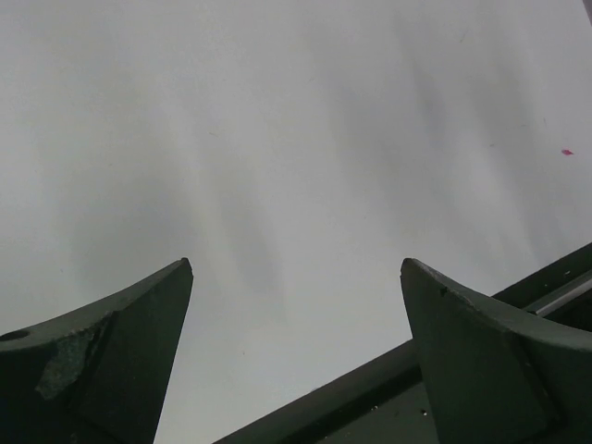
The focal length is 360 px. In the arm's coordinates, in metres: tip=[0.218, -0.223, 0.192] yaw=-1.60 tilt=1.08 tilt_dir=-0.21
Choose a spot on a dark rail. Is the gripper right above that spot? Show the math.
Dark rail: pixel (388, 379)
Where the gripper would land: (230, 277)
Gap right in the image ≈ 0.160 m
Gap up in the image ≈ -0.101 m
Image right, in the arm's axes = (cos(yaw), sin(yaw)) = (cos(-1.60), sin(-1.60)) = (-0.029, -1.000)
Image up, in the arm's axes = (-sin(yaw), cos(yaw)) = (1.000, -0.029)
Move = gap right * image right + gap up * image up = 0.160 * (-0.029, -1.000) + (-0.101) * (1.000, -0.029) = (-0.106, -0.157) m
Target = tip + move = (0.218, -0.223) + (-0.106, -0.157) = (0.112, -0.380) m
Length of the move = sqrt((-0.106)^2 + (-0.157)^2) = 0.189 m
Lined up (within 0.02 m)? 0.189 >= 0.02, so no
